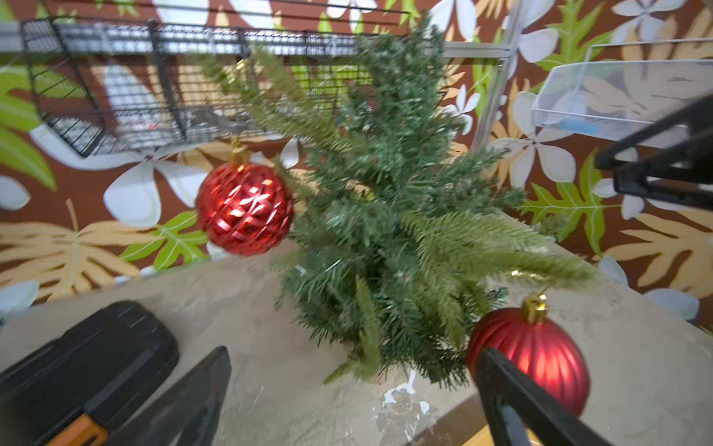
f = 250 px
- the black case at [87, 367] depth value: 30.9 cm.
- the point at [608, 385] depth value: 38.4 cm.
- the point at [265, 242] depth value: 14.7 cm.
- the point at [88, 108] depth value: 37.6 cm.
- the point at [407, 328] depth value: 21.1 cm.
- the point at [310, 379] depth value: 37.3 cm.
